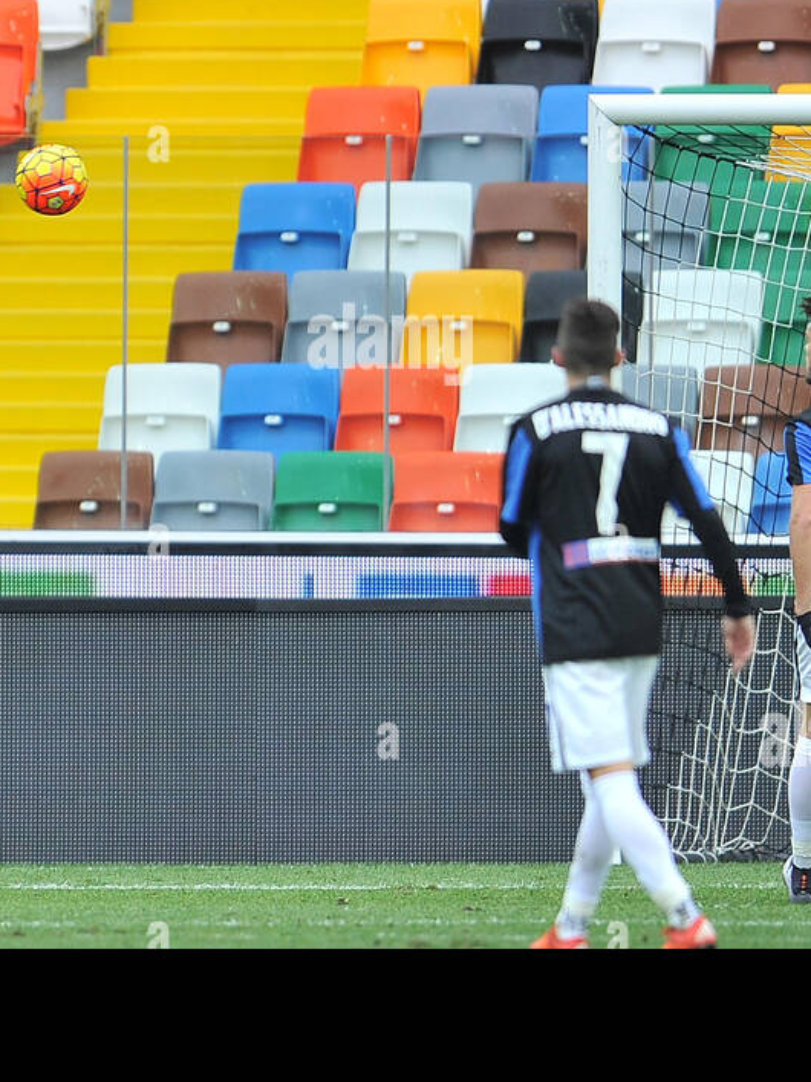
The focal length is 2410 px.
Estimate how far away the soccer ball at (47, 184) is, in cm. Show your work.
Edges: (14, 179), (89, 179)
True size: about 30.0 cm
Apparent size = 89 - 14 = 75 px
Depth = focal length * true size / apparent size = 2410 * 30.0 / 75 = 964.0 cm
